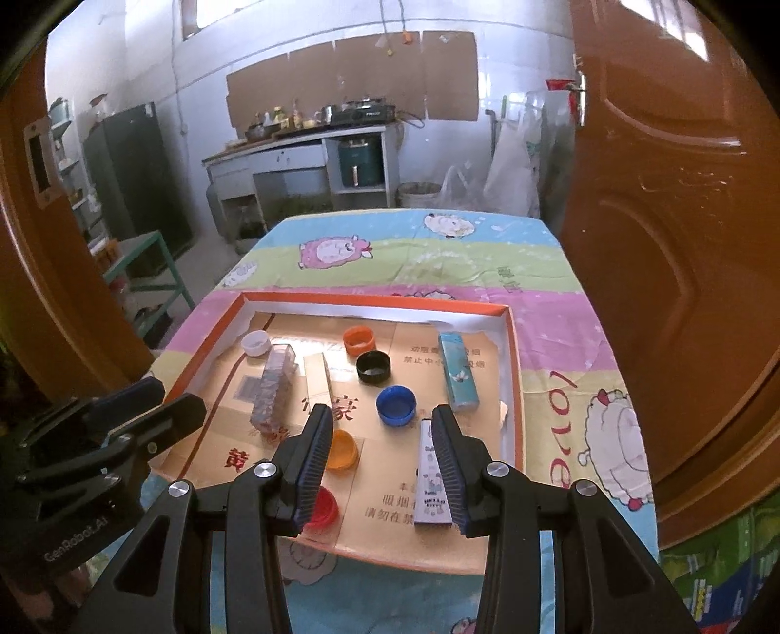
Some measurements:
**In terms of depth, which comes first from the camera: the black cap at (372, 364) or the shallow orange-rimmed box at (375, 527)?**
the shallow orange-rimmed box

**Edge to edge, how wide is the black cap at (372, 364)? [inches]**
1.2 inches

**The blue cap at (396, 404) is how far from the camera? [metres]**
Looks like 0.227 metres.

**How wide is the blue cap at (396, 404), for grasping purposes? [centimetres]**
About 3.0 centimetres across.

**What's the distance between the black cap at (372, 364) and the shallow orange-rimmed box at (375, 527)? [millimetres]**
My estimate is 139 millimetres.

